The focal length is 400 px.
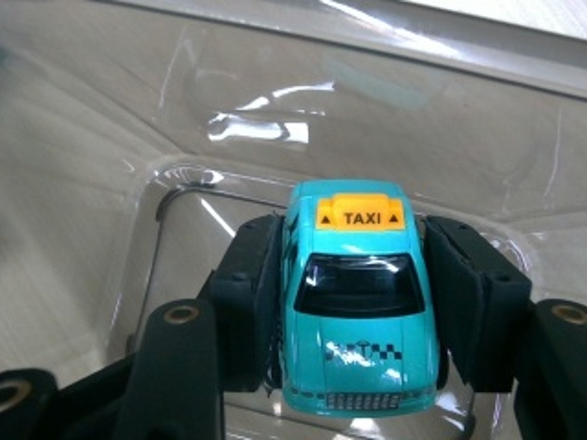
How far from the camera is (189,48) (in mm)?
203

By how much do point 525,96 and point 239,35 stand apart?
0.474 feet

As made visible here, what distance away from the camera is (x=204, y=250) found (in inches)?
7.84

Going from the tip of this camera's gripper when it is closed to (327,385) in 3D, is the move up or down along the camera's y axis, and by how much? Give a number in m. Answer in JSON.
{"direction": "down", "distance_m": 0.028}

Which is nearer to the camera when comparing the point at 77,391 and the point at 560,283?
the point at 77,391

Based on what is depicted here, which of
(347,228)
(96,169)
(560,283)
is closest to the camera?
(347,228)

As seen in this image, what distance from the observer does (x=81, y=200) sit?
208mm

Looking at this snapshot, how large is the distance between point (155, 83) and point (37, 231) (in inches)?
3.81

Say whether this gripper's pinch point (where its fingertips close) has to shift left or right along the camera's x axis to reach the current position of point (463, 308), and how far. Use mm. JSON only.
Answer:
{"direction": "right", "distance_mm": 17}

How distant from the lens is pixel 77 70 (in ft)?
0.687

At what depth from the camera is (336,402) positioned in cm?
8.3

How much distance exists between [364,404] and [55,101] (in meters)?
0.212

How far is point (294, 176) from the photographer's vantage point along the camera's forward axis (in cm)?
19.7

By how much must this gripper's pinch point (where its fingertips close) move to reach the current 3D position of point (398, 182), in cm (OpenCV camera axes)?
(3.6, -2.5, 8.0)

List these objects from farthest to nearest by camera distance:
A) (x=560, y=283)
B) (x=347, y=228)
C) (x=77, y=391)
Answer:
(x=560, y=283)
(x=347, y=228)
(x=77, y=391)

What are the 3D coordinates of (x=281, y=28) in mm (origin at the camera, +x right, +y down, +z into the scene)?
(-6, -96, 199)

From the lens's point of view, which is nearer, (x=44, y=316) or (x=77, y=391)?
(x=77, y=391)

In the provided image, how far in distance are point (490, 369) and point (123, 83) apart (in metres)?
0.206

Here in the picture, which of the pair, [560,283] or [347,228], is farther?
[560,283]

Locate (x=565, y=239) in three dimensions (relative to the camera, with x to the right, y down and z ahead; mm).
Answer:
(132, 9, 184)

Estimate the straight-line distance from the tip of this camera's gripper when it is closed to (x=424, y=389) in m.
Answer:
0.043

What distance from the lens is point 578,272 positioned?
0.602ft

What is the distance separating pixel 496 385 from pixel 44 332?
215 millimetres

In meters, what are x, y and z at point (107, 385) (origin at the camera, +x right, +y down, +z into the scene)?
(-0.030, 0.027, 0.066)

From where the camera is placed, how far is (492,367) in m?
0.073

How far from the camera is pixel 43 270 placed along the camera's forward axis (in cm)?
21.0

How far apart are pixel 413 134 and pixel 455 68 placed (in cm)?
3.9
